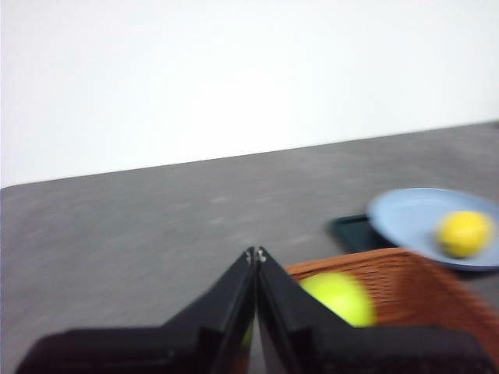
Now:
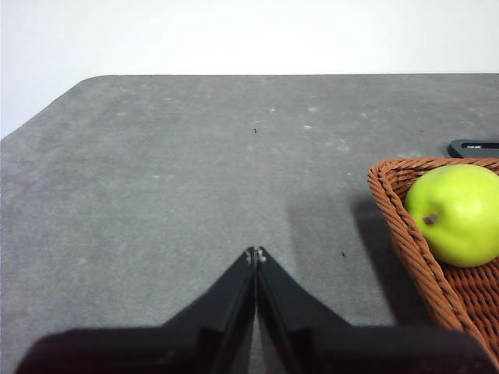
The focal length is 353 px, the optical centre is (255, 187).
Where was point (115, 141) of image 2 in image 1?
[30, 271]
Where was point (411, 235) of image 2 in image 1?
hidden
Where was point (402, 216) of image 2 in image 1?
hidden
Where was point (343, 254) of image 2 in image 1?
hidden
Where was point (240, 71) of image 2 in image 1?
[148, 165]
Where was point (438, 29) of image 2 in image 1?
[311, 112]
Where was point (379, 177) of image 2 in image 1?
hidden
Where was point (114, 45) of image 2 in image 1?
[17, 159]
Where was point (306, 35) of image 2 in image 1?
[204, 129]
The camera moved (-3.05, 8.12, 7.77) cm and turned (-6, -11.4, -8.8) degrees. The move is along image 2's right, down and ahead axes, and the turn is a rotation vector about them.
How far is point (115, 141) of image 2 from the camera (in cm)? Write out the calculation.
Match in image 1: (30, 271)
Lens distortion: small
With the camera's turn undone = (30, 271) rotated by (6, 11.4, 8.8) degrees = (115, 200)
Disparity in y = 200 - 141 = 59 px
Pixels from centre = 200 - 187 = 13 px
Depth = (focal length * move down - pixels from centre * move ahead) / disparity = (353 * 8.12 - 13 * 7.77) / 59 = (2866.36 - 101.01) / 59 = 2765.35 / 59 = 46.9 cm
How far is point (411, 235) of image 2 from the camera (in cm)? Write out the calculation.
Match in image 1: hidden, so can't triangulate
Depth by eye: about 22.0 cm
